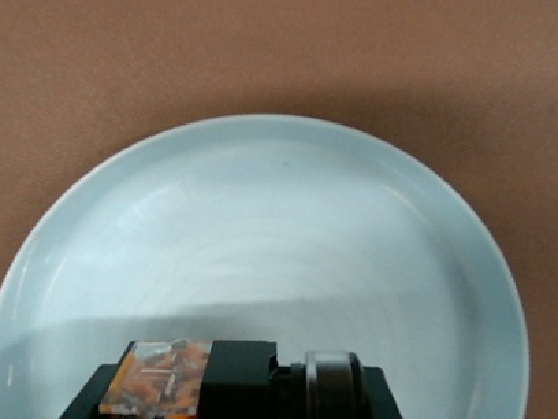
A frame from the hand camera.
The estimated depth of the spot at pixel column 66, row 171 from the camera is 186 mm.
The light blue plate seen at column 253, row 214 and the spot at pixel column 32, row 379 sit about 97 mm from each other.
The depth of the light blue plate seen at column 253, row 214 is 186 mm.
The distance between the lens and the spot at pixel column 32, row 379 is 184 mm.
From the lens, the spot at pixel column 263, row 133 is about 174 mm away.
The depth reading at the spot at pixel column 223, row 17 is 182 mm.
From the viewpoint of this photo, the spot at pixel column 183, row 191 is 182 mm away.
